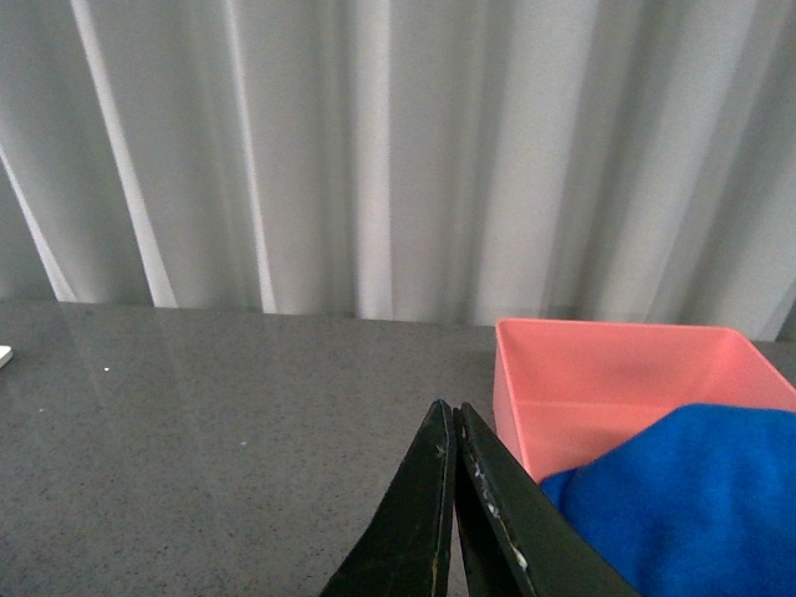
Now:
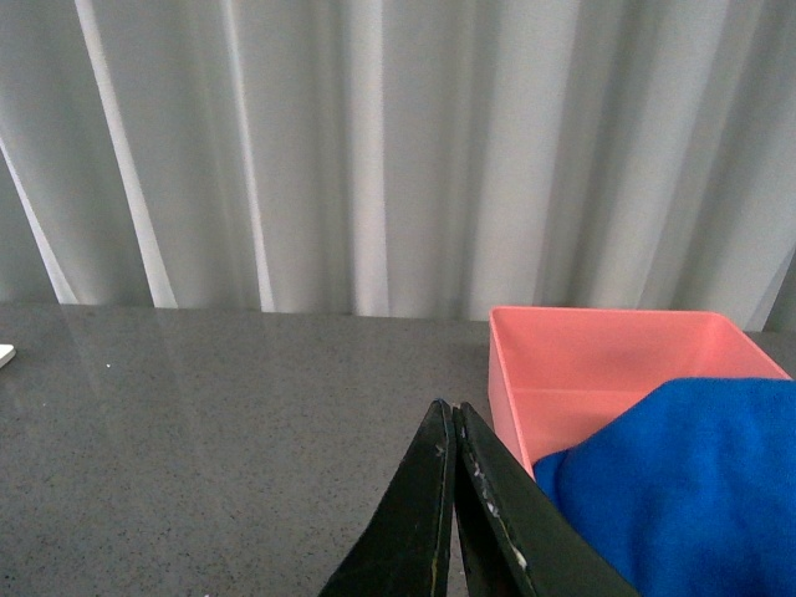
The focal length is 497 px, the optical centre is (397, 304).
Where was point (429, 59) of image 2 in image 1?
[438, 57]
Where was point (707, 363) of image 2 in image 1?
[719, 380]
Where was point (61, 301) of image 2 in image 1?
[60, 299]
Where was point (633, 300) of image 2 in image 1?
[643, 308]
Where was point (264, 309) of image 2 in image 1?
[265, 310]
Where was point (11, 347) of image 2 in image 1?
[9, 348]
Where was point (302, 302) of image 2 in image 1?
[304, 304]
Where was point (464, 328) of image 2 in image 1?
[469, 334]
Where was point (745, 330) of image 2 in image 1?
[757, 341]
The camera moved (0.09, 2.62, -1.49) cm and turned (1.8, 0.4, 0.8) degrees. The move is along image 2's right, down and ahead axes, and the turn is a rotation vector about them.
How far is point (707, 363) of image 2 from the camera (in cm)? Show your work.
Same point in image 1: (719, 380)
Lens distortion: small
With the camera's turn undone = (719, 380) rotated by (-1.8, -0.4, -0.8) degrees = (717, 391)
Disparity in y = 391 − 363 = 28 px
Pixels from centre = 391 − 304 = 87 px
Depth = (focal length × move down − pixels from centre × move ahead) / disparity = (497 × 2.62 − 87 × (-1.49)) / 28 = (1302.14 − (-129.63)) / 28 = 1431.77 / 28 = 51.1 cm
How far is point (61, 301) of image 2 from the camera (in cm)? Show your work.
Same point in image 1: (60, 299)
Lens distortion: small
With the camera's turn undone = (60, 299) rotated by (-1.8, -0.4, -0.8) degrees = (55, 319)
Disparity in y = 319 − 301 = 18 px
Pixels from centre = 319 − 304 = 15 px
Depth = (focal length × move down − pixels from centre × move ahead) / disparity = (497 × 2.62 − 15 × (-1.49)) / 18 = (1302.14 − (-22.35)) / 18 = 1324.49 / 18 = 73.6 cm
